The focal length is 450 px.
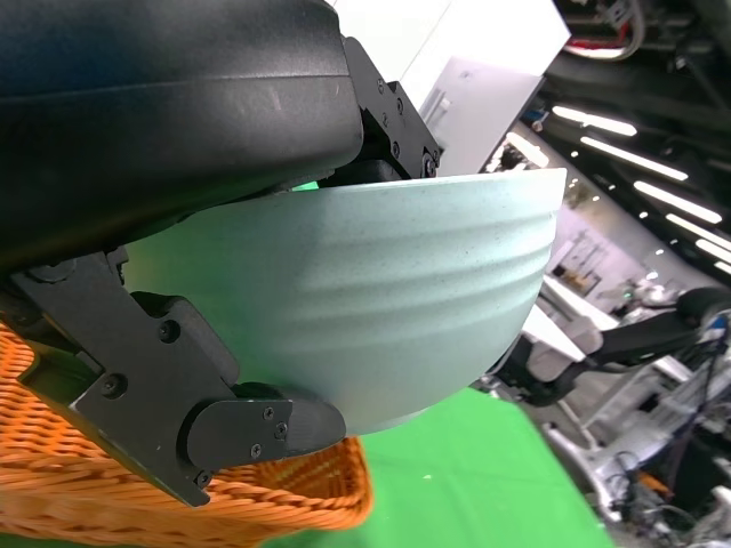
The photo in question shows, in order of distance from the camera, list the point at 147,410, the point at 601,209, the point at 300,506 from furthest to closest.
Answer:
the point at 601,209 → the point at 300,506 → the point at 147,410

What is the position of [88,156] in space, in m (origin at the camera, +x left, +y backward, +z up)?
(0.040, -0.061, 0.016)

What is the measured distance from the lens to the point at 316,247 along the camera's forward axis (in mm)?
121

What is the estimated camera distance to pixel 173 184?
0.071m

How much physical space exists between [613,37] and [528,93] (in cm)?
518.2

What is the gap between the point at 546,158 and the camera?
5927 mm

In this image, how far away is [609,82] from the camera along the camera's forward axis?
5471mm

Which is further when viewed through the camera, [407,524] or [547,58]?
[547,58]

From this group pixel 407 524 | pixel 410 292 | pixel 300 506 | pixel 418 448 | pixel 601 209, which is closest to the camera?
pixel 410 292

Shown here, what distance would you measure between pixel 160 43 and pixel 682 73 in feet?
21.080

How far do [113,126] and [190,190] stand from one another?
15mm

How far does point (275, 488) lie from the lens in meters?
0.305

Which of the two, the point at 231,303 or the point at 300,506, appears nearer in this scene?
the point at 231,303

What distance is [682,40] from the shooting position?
4322 millimetres

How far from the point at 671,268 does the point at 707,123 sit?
1.889 meters

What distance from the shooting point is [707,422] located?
2.288 metres

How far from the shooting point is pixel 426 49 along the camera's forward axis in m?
1.890

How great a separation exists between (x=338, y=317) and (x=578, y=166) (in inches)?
260.90

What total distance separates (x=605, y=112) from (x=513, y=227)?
6.740m

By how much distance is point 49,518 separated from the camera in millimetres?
222

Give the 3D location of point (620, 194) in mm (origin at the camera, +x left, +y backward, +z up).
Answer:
(-3306, -5891, 1075)

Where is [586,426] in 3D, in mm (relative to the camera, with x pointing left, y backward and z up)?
(-1543, -3191, -1093)
